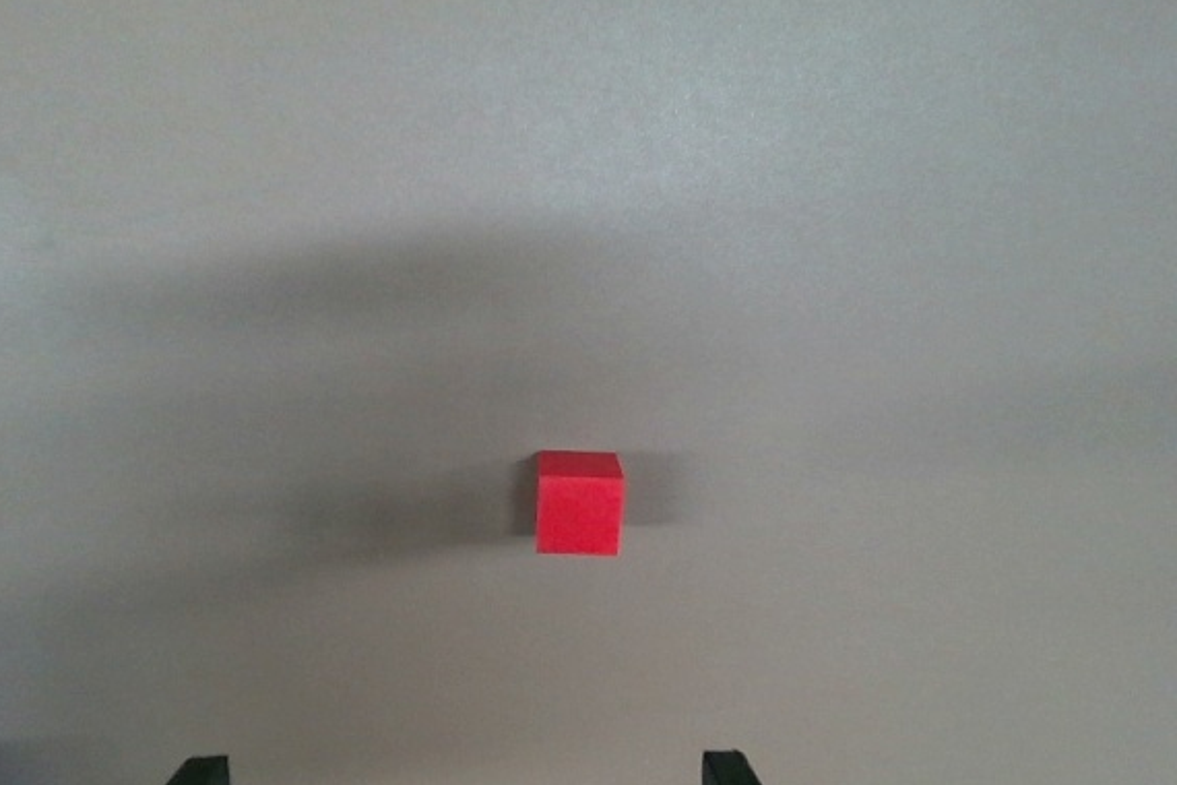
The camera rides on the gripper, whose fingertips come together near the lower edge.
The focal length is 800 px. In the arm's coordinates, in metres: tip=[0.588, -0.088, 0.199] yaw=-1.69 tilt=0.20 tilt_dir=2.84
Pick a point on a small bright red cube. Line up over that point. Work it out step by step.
Small bright red cube: at (583, 486)
Going straight down, the gripper lands at: (509, 463)
Error right in the picture ~ 0.031 m
Error up in the picture ~ 0.000 m
Picture right, in the arm's axes = (cos(yaw), sin(yaw)) = (cos(-1.69), sin(-1.69)) = (-0.119, -0.993)
Picture up, in the arm's axes = (-sin(yaw), cos(yaw)) = (0.993, -0.119)
Move = error right * picture right + error up * picture up = 0.031 * (-0.119, -0.993) + 0.000 * (0.993, -0.119) = (-0.004, -0.031) m
Target = tip + move = (0.588, -0.088) + (-0.004, -0.031) = (0.584, -0.119) m
Length of the move = sqrt((-0.004)**2 + (-0.031)**2) = 0.031 m
Already lined up (within 0.02 m)? 0.031 >= 0.02, so no
